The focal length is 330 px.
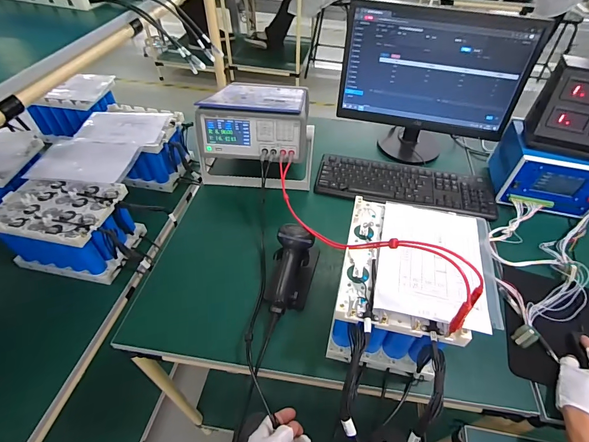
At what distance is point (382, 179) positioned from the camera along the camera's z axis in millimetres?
831

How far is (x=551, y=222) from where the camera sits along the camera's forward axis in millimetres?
753

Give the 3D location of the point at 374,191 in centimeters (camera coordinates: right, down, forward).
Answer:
(19.7, -7.1, 80.4)

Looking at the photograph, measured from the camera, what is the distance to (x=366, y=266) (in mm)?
495

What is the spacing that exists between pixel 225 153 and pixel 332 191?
268 millimetres

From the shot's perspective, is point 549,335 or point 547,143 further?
point 547,143

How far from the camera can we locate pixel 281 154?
73.4 centimetres

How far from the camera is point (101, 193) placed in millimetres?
789

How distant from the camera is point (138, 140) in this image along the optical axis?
35.37 inches

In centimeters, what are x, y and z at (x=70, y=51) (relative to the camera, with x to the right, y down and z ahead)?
(-36.3, -27.6, 56.8)

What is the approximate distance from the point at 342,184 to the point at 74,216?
2.002 feet

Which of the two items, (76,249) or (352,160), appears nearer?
(76,249)

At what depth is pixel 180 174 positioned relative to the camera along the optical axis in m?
1.04

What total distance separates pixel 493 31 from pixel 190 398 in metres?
1.36

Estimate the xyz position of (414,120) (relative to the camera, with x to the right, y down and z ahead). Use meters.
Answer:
(0.325, -0.271, 0.882)

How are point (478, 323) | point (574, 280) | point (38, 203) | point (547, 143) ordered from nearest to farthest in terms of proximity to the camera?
point (478, 323)
point (574, 280)
point (547, 143)
point (38, 203)

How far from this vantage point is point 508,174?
0.77 meters

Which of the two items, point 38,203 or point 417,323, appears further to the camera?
point 38,203

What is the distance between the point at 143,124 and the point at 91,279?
0.44 m

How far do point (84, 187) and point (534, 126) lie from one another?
3.342ft

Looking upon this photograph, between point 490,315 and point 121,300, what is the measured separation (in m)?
0.77

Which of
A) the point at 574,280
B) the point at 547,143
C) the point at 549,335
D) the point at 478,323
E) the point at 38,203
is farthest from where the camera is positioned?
the point at 38,203

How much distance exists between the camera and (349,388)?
0.38m
